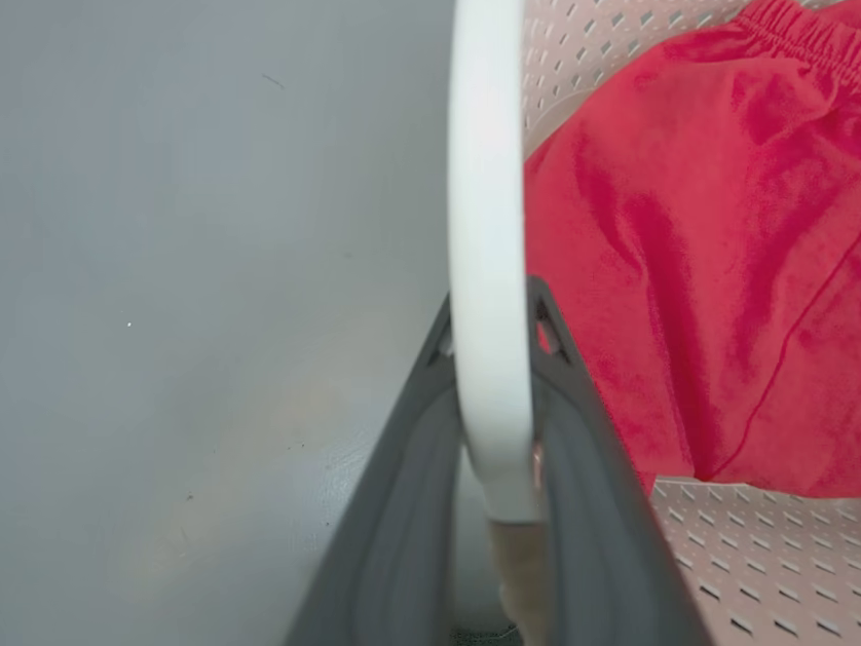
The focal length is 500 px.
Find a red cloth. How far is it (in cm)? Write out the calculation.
Position in the image: (827, 258)
Edges: (816, 11), (846, 495)
Apparent size = sqrt((846 - 816)**2 + (495 - 11)**2) = 485 px
Real size ~ 16.0 cm
Depth = focal length * real size / apparent size = 500 * 16.0 / 485 = 16.5 cm
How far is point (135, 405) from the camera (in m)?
0.35
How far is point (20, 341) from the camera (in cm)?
35.2
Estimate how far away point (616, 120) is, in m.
0.17
